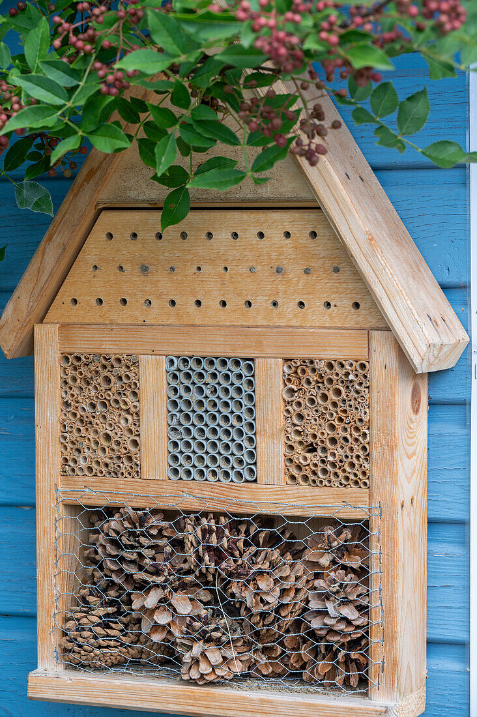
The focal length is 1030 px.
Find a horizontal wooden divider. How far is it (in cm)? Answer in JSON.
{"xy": [216, 341], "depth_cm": 75.3}
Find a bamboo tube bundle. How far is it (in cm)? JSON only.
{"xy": [326, 422], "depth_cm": 73.4}
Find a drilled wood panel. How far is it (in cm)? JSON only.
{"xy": [216, 272], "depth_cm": 75.1}
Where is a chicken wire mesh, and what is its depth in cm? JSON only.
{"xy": [219, 593], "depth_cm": 77.9}
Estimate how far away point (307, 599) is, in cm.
75.6
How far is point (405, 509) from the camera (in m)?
0.738
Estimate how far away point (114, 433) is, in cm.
78.5
